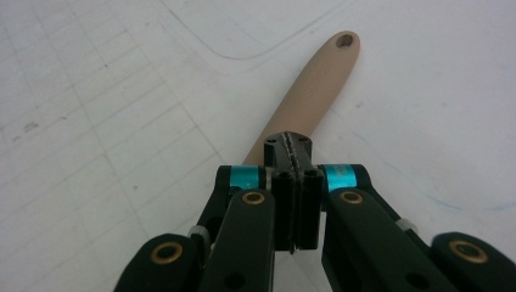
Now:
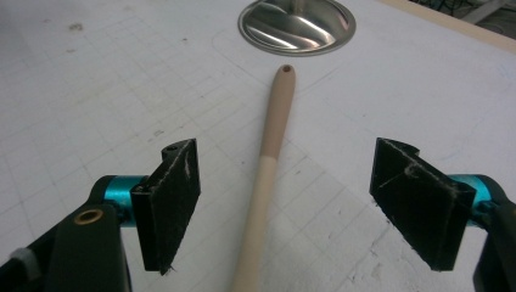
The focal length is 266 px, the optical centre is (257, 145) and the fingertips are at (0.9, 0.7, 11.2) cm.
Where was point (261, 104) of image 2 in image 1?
[188, 79]
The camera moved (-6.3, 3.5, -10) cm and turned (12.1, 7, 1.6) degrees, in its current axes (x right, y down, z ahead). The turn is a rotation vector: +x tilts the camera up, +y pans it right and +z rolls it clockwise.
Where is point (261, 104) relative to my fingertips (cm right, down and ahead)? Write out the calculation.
In image 1: (188, 79)
Lens distortion: small
With the camera's turn undone = (188, 79) rotated by (-12.1, -7, -1.6) degrees = (153, 137)
Disparity in x = 153 − 261 = -108 px
Pixels from centre = 153 − 257 = -104 px
Depth = (focal length × move right − pixels from centre × move ahead) ÷ disparity = (266 × (-6.3) − (-104) × (-10)) ÷ (-108) = (-1675.8 − 1040) ÷ (-108) = -2715.8 ÷ (-108) = 25.1 cm
Right of the camera = (x − centre x) × depth ÷ focal length = (261 − 257) × 25.1 ÷ 266 = 0.4 cm
Down from the camera = (y − centre y) × depth ÷ focal length = (104 − 145) × 25.1 ÷ 266 = -3.9 cm
From the fingertips = (right, down, depth) − fingertips = (0.4, -3.9, 25.1) − (0.9, 0.7, 11.2) = (-0.5, -4.6, 13.9) cm
Between the fingers? no
